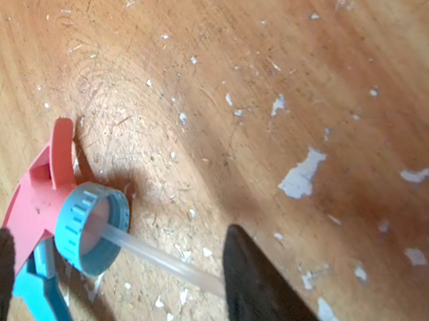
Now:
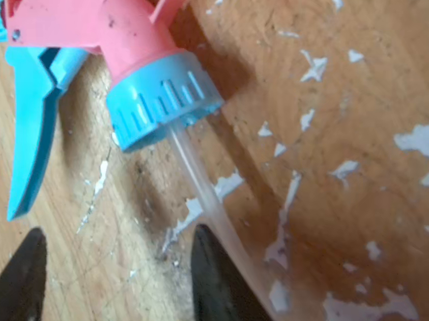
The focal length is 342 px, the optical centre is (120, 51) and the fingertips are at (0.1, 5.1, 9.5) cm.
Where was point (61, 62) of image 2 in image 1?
[39, 260]
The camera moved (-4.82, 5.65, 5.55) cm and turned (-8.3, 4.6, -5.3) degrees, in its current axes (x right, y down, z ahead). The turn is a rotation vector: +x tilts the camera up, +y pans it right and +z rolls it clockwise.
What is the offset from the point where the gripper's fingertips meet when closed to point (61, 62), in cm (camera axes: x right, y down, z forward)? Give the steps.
Match in image 1: (39, 260)
Lens distortion: small, but non-square pixels can throw off triangulation
Estimated depth ≈ 11.6 cm
Right of the camera = (x − centre x) × depth / focal length = (61 − 120) × 11.6 / 342 = -2.0 cm
Down from the camera = (y − centre y) × depth / focal length = (62 − 51) × 11.6 / 342 = 0.4 cm
Offset = (right, down, depth) − fingertips = (-2.0, 0.4, 11.6) − (0.1, 5.1, 9.5) = (-2.1, -4.7, 2.1) cm
If I closed now, would that point be between the fingertips? no
